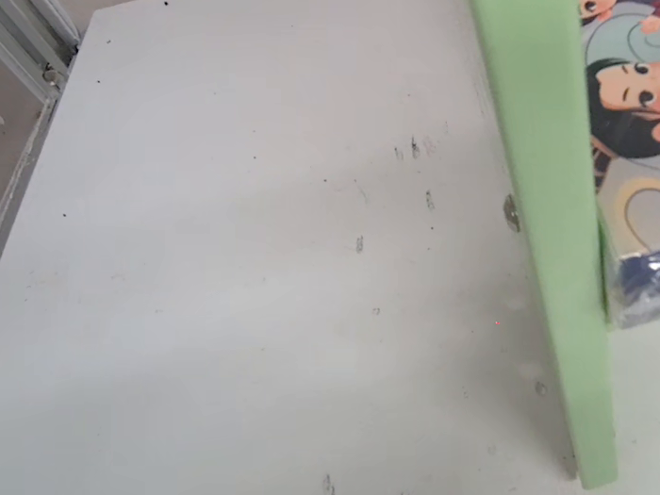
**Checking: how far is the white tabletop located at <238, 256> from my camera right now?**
That's 0.353m.

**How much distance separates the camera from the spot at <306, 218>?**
0.350m from the camera.

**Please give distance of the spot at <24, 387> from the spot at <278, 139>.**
Roughly 0.164m.

